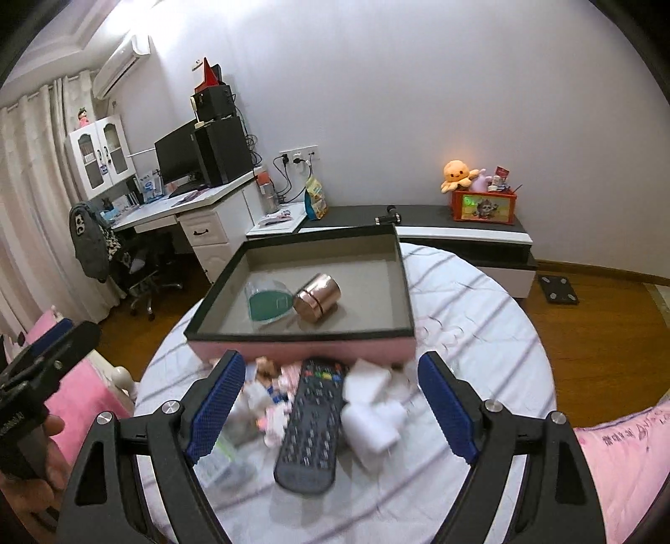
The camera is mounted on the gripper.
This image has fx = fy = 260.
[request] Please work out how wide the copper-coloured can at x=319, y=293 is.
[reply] 44 mm
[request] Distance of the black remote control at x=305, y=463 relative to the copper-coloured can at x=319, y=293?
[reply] 213 mm
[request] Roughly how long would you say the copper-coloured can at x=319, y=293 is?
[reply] 65 mm
